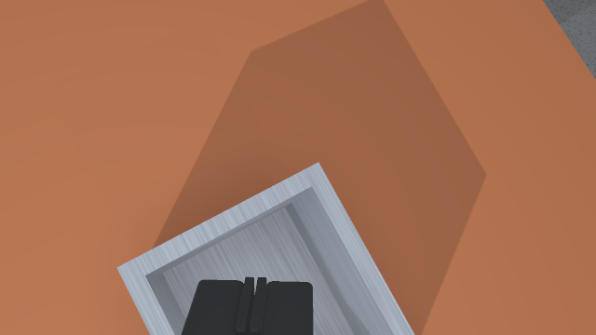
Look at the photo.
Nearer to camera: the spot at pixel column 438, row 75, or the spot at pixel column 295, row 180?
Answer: The spot at pixel column 295, row 180 is in front.
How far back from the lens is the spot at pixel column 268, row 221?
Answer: 25.1 cm or so.
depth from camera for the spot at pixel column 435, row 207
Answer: I'd say 27.2 cm.
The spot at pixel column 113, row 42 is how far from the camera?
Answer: About 25.8 cm from the camera.
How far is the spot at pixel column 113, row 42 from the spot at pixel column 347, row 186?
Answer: Estimated: 15.0 cm.
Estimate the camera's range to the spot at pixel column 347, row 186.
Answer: Its depth is about 26.5 cm.
